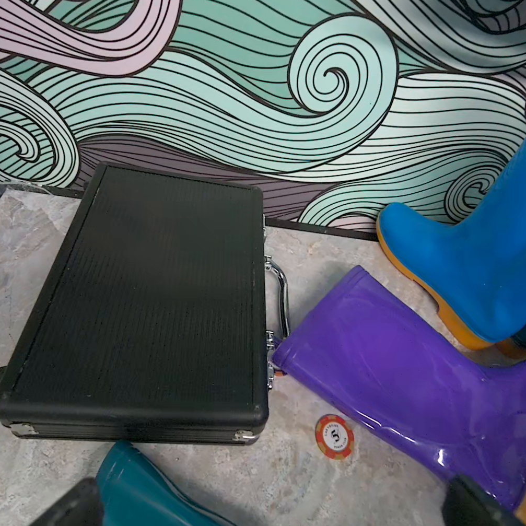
[request] If this image were projected onto a see-through screen, is the black case at (x=139, y=362) on the left or right for viewers on the projector's side?
[reply] left
[request] After a pan to centre the purple rain boot that stops halfway, on which side of centre does the purple rain boot remain, left or right?
[reply] right
[request] Is the claim 'the purple rain boot is not on the left side of the photo' correct?
[reply] yes
